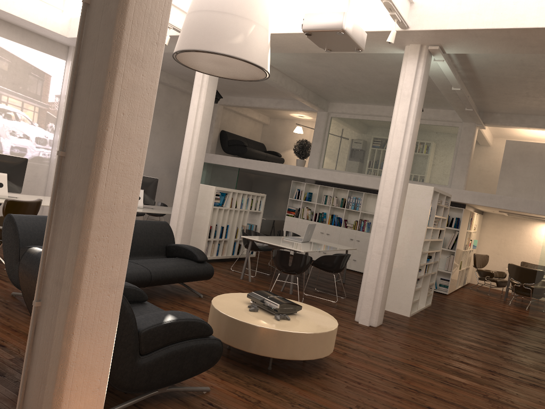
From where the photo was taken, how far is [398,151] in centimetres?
824

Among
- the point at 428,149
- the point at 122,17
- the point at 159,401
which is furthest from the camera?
the point at 428,149

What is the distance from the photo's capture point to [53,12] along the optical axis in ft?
38.2

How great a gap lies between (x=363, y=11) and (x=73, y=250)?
22.5ft

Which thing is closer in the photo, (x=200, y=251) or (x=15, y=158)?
(x=200, y=251)

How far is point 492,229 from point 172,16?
13.1 m

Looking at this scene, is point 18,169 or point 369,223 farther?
point 369,223

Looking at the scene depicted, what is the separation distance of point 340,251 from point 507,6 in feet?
30.6

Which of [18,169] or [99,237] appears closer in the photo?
[99,237]

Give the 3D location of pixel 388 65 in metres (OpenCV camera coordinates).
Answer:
(2.65, -3.17, 10.81)

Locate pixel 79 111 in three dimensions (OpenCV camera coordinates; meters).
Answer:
(-1.19, -0.57, 2.89)

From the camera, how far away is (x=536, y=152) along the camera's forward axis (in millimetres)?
13306

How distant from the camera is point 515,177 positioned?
13.5 m

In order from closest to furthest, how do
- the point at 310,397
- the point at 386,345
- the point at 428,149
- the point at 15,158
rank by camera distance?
the point at 310,397, the point at 386,345, the point at 15,158, the point at 428,149

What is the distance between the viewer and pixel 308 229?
11.4 meters

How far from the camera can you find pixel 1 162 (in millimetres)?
9440

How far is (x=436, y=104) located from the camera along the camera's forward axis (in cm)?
1360

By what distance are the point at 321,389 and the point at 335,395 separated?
0.56ft

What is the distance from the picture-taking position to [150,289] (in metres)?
8.15

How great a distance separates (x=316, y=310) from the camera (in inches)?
251

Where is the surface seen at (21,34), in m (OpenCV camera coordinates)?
(-6.39, -4.31, 12.00)

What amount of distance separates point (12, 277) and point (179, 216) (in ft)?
15.6

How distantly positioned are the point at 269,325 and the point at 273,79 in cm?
899
